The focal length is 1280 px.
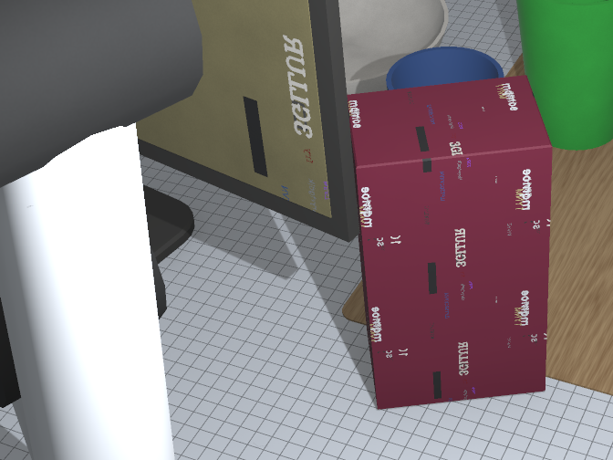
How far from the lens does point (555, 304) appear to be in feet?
2.382

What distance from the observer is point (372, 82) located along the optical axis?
0.855 meters

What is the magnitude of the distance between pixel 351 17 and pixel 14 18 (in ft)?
2.210

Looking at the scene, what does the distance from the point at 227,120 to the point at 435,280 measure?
0.128 meters

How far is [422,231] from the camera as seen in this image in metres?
0.601

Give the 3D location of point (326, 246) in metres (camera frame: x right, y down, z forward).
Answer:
(0.012, 0.010, 0.787)

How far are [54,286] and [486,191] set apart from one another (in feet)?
0.873

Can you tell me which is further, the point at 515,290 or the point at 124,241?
the point at 515,290

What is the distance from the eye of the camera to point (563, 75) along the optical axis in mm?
797

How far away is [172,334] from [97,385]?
34.0 centimetres

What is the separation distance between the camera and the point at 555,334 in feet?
2.320

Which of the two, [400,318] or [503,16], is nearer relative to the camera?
[400,318]

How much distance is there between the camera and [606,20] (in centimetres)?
76.5

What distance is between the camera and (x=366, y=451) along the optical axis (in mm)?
657

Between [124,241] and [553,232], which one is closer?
[124,241]

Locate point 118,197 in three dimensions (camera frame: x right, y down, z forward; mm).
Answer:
(-54, -9, 370)

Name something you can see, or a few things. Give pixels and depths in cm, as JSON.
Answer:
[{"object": "box", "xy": [453, 238], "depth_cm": 60.5}]

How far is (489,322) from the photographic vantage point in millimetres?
641
